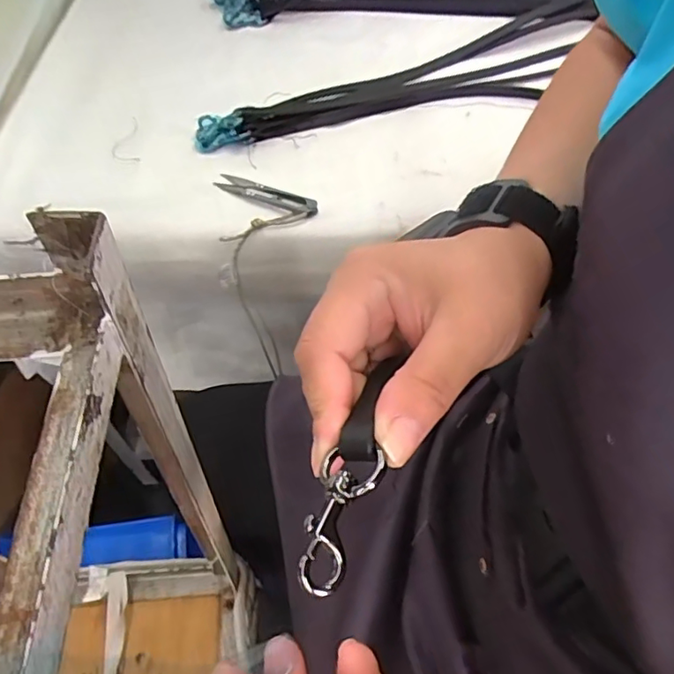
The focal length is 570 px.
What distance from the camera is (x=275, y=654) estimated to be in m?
0.201

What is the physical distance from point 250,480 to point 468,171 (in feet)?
1.259

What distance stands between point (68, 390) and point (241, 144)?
42.9 cm

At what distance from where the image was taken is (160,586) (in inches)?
23.97

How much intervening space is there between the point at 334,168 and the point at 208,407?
0.887ft

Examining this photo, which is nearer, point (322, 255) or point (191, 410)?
point (322, 255)

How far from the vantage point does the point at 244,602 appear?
57.2cm

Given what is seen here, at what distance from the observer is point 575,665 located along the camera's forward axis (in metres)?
0.268

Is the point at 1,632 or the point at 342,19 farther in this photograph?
the point at 342,19

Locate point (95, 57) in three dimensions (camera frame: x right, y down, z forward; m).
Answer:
(-0.376, -0.435, 0.889)

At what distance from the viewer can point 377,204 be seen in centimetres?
52.1

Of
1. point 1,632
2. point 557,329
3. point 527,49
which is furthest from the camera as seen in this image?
point 527,49

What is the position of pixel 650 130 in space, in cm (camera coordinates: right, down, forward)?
(10.2, -6.7, 18.5)

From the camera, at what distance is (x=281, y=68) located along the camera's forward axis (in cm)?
78.3

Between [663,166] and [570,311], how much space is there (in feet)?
0.205

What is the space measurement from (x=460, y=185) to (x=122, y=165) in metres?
0.336

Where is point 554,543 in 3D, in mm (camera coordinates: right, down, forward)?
(106, 100, 277)

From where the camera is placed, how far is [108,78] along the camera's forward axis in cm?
86.9

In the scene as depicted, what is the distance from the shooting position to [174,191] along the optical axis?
0.538 metres

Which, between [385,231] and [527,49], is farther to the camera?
[527,49]

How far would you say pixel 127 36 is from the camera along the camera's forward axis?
0.902 meters

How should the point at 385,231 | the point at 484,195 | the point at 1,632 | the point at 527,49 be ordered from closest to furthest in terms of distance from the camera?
the point at 1,632
the point at 484,195
the point at 385,231
the point at 527,49

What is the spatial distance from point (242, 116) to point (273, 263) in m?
0.168
